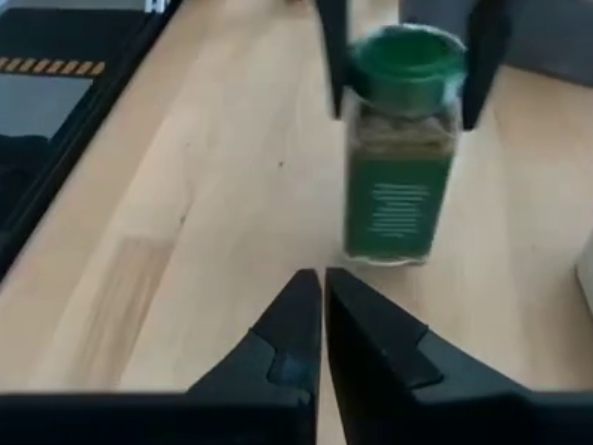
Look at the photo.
What's the green-lidded spice jar located at [402, 120]'s width?
a) 7 centimetres
b) 4 centimetres
b
Sanity check: how long is the green-lidded spice jar located at [402, 120] really?
a) 6 centimetres
b) 10 centimetres
b
Is the green lid more than 2 centimetres wide, edge to edge?
a) Yes
b) No
a
What's the camera depth reading for the green lid?
a) 5 centimetres
b) 17 centimetres
c) 9 centimetres
b
